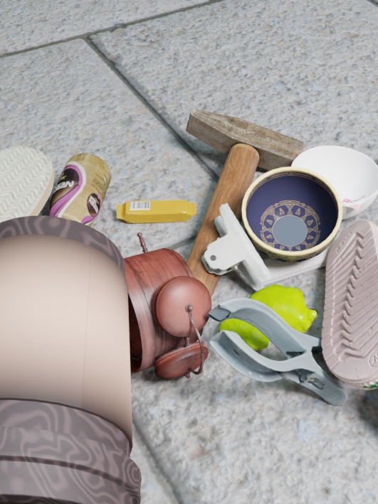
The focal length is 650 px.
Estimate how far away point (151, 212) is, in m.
0.806
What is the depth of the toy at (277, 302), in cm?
69.6
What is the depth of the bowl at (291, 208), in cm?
75.5
